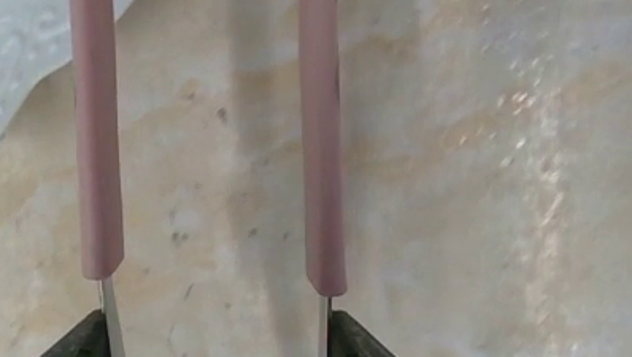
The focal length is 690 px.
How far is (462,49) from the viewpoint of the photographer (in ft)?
0.65

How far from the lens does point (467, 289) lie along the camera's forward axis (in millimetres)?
209

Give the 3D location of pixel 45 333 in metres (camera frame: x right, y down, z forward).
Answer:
(-0.093, 0.053, 0.225)

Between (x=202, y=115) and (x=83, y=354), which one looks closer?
(x=83, y=354)

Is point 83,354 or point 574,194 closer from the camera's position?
point 83,354

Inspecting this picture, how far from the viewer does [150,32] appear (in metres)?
0.20

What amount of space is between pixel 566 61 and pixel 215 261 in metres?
0.12

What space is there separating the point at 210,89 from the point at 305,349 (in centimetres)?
8.7

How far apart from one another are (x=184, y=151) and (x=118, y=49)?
0.04 metres

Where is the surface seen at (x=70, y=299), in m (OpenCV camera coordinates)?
(-0.083, 0.040, 0.222)

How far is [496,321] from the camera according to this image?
20.9cm

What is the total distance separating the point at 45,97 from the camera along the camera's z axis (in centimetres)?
21.1

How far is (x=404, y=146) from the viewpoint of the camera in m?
0.20

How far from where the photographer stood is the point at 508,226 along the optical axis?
205 mm

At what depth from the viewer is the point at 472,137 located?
20.2 centimetres

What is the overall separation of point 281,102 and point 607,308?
0.11 m

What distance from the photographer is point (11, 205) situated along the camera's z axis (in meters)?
0.22

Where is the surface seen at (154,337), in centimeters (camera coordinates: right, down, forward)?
(-5.4, 5.3, 22.1)

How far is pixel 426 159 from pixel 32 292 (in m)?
0.14

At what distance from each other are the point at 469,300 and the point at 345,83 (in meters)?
0.07
